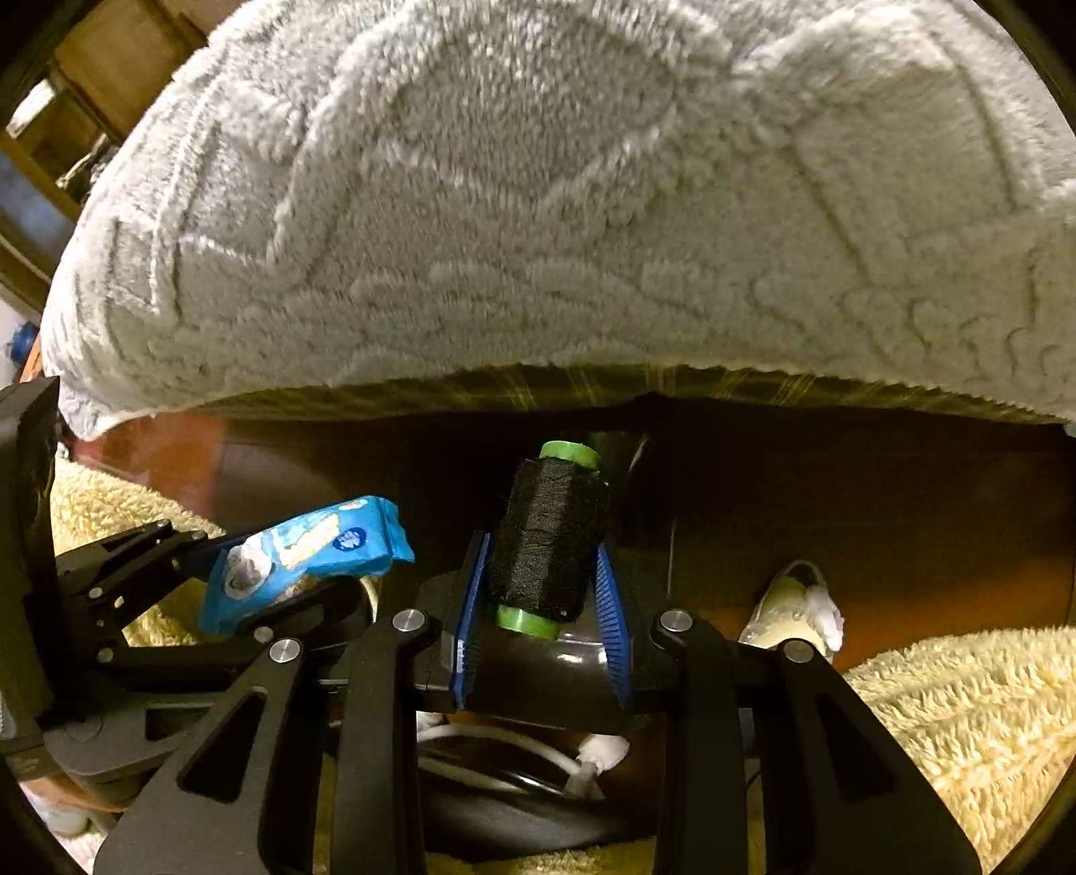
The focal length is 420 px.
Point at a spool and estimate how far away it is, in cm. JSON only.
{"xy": [549, 539], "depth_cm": 10.2}
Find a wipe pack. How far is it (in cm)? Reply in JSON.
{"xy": [306, 552], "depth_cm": 13.6}
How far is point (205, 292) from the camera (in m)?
0.121
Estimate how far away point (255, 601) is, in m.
0.120
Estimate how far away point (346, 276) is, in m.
0.118
